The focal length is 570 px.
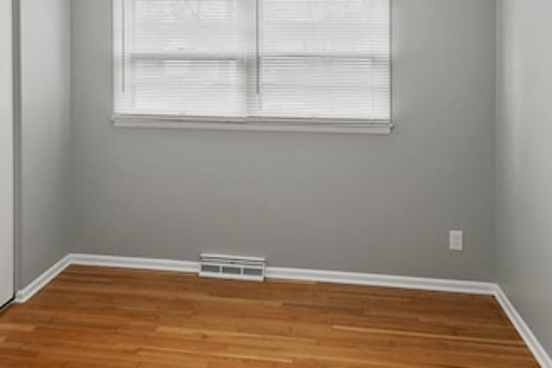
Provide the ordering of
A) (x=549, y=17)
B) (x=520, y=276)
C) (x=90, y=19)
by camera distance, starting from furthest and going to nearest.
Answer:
(x=90, y=19) > (x=520, y=276) > (x=549, y=17)

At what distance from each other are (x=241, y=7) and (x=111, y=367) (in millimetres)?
2337

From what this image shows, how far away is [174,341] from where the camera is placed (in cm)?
312

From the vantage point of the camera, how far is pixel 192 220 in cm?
405

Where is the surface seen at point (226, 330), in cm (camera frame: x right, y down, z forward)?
(-28, 81, 327)

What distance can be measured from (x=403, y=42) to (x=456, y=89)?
0.46 m

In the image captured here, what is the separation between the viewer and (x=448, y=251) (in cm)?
384

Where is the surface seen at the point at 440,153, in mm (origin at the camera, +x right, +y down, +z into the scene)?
(1064, -206, 3730)

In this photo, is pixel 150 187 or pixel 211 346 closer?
pixel 211 346

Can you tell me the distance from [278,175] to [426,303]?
1.24 metres

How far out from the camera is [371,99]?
373 centimetres

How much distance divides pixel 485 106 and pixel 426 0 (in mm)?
776

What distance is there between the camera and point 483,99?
11.9 feet

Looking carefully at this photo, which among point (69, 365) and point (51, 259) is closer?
point (69, 365)

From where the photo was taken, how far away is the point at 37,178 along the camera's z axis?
366cm

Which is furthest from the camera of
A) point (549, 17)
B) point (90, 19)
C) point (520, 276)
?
point (90, 19)

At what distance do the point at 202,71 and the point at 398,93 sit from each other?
1.33 m

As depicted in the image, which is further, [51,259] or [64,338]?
[51,259]

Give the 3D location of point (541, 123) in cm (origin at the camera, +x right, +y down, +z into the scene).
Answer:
(131, -31, 284)

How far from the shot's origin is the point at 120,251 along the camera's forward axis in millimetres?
4167

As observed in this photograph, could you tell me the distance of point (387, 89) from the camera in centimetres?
370

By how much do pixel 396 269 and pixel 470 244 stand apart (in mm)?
504

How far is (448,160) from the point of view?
3.73 meters
